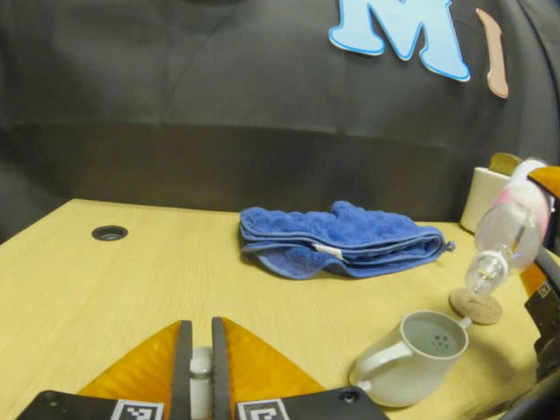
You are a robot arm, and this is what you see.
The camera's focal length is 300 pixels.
Input: Is the open teapot at (412, 357) less than 30 centimeters away from where the picture was taken?
Output: yep
Input: Is the folded blue towel at (339, 240) less than 90 centimeters away from where the picture was taken?
Output: yep
Input: Is pixel (435, 128) less than 30 centimeters away from where the picture was taken?
Output: nope
Input: Is pixel (11, 141) less than 90 centimeters away from where the picture was taken?
Output: yep
Input: Is pixel (314, 263) less than 81 centimeters away from where the picture was taken?
Output: yep
Input: Is pixel (395, 67) less than 30 centimeters away from where the picture was taken?
Output: nope
Input: Estimate the distance from the camera to pixel (269, 81). Measure in centimetres. Roughly is fine. Number only.
Output: 48
